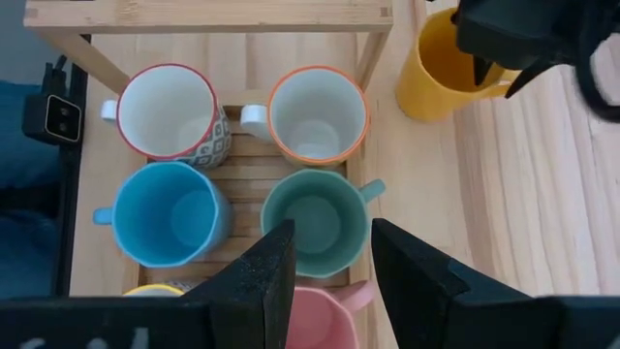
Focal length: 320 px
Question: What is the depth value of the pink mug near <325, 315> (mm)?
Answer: approximately 331 millimeters

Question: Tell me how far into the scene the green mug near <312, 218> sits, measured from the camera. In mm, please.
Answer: approximately 350 millimeters

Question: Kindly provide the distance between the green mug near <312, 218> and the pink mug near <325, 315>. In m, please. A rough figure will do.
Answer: approximately 0.10 meters

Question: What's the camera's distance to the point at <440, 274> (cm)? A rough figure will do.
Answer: approximately 7 centimeters

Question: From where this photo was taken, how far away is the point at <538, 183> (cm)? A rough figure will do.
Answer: approximately 37 centimeters

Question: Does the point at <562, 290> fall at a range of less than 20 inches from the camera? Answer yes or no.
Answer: yes

